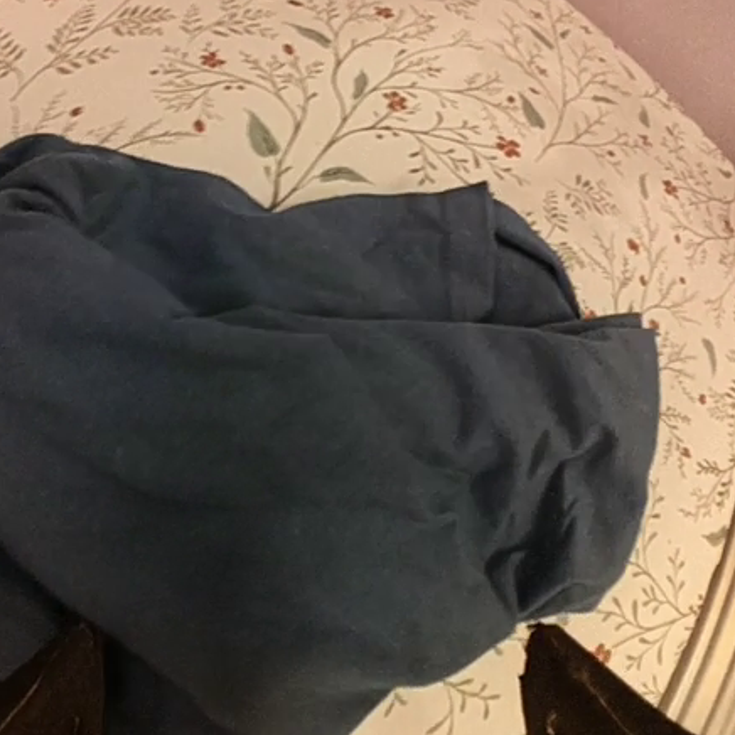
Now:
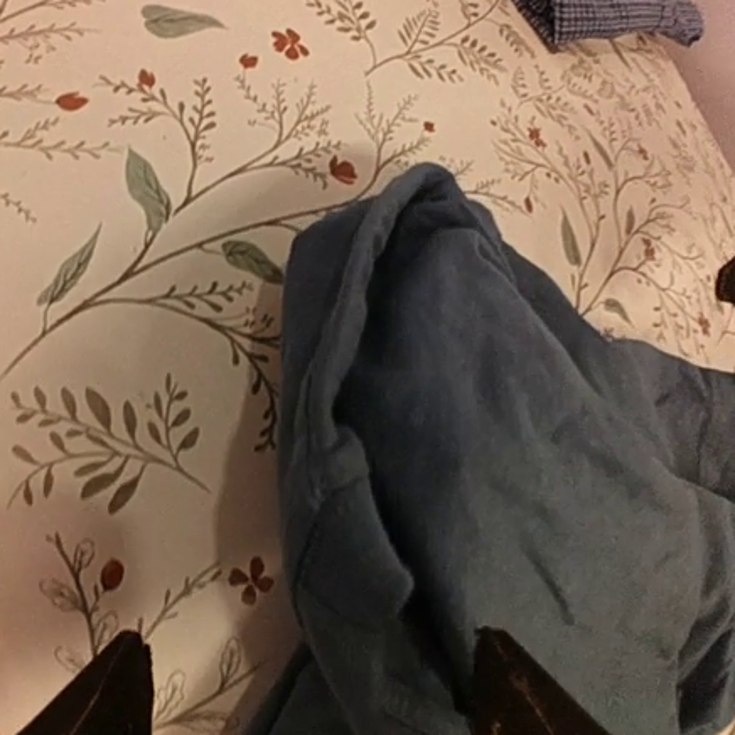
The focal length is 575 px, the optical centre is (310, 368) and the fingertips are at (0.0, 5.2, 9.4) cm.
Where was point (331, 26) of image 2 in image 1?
out of view
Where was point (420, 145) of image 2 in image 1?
[66, 132]
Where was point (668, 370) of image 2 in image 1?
[388, 210]
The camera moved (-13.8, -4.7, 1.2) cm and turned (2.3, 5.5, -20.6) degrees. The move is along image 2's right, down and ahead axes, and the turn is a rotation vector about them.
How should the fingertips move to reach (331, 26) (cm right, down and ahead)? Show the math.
In image 1: out of view, so can't triangulate
Depth by eye: about 21.6 cm
Right of the camera: about 0.9 cm
Down from the camera: about -14.6 cm
From the fingertips = (right, down, depth) - fingertips = (0.9, -14.6, 21.6) - (0.0, 5.2, 9.4) = (0.9, -19.8, 12.2) cm
Between the fingers? no
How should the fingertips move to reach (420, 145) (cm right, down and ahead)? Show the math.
In image 1: (66, 132)
Lens distortion: too large to triangulate
Depth by eye: about 22.2 cm
Right of the camera: about 4.5 cm
Down from the camera: about -9.2 cm
From the fingertips = (right, down, depth) - fingertips = (4.5, -9.2, 22.2) - (0.0, 5.2, 9.4) = (4.5, -14.4, 12.8) cm
Between the fingers? no
